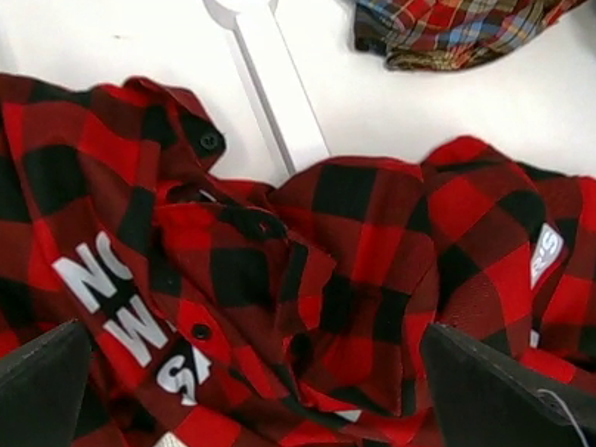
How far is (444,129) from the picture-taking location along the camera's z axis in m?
0.473

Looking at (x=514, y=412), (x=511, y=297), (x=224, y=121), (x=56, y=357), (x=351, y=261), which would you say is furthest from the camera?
(x=224, y=121)

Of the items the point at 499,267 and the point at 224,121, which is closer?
the point at 499,267

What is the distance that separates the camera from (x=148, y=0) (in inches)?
19.12

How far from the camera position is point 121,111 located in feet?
1.232

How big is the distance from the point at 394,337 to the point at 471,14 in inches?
11.12

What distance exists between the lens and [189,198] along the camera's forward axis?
14.81 inches

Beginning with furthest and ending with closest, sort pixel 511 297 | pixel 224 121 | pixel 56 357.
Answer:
pixel 224 121 > pixel 511 297 > pixel 56 357

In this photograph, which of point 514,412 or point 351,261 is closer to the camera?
point 514,412

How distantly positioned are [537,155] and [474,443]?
400 mm

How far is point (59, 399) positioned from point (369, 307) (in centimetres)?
26.4

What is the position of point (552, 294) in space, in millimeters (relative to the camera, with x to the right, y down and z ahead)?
(181, 51, 416)

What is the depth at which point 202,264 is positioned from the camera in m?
0.354

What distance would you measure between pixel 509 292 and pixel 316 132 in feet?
0.623

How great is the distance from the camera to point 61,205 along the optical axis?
33.2cm

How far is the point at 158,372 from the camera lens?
34.8 cm

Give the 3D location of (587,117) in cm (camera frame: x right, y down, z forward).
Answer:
(23.4, -8.5, 48.3)

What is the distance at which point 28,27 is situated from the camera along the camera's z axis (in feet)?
1.559

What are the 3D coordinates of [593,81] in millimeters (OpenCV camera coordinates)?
(241, -115, 490)

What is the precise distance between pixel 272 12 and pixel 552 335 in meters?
0.326

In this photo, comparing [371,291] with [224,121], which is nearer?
[371,291]

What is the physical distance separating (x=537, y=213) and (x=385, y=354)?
13.2cm

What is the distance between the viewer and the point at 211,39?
48.0 centimetres
